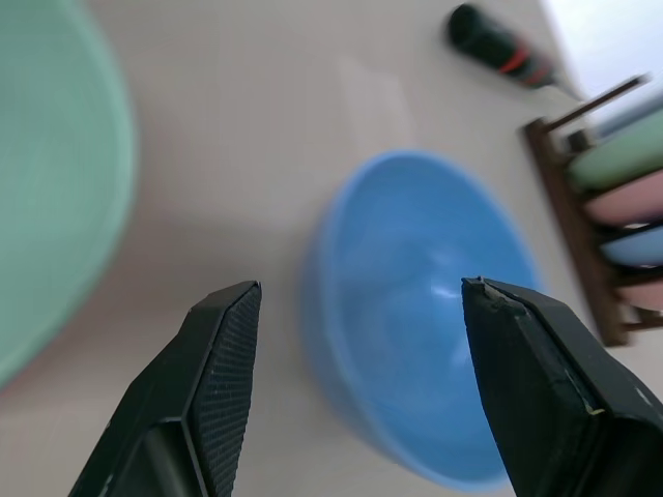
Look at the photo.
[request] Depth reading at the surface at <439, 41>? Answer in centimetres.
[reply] 36.7
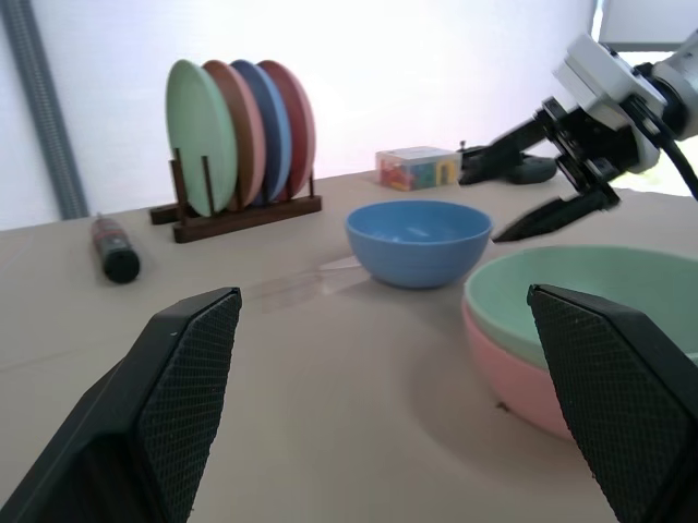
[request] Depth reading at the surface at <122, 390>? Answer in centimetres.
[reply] 6.1
